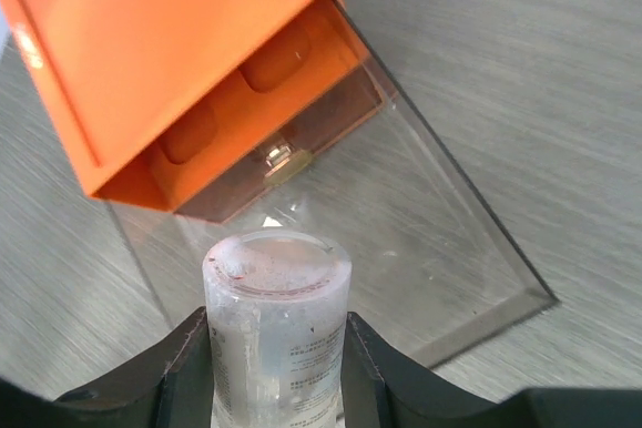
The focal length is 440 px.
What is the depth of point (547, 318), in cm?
27.8
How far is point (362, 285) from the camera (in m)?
0.32
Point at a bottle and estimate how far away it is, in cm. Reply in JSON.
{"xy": [276, 283], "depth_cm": 11.4}
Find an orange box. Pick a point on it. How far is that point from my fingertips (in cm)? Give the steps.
Where the fingertips would meet: pixel (280, 318), depth ≈ 14.9 cm
Orange box: pixel (170, 97), depth ≈ 21.7 cm
Forward = object depth − fingertip depth = 21.7 − 14.9 = 6.8 cm
Right of the fingertips ≈ -5.7 cm
Down from the fingertips ≈ -10.3 cm
Total distance = √(forward² + right² + down²) = √(6.8² + (-5.7)² + (-10.3)²) = 13.6 cm
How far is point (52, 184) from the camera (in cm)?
45.1
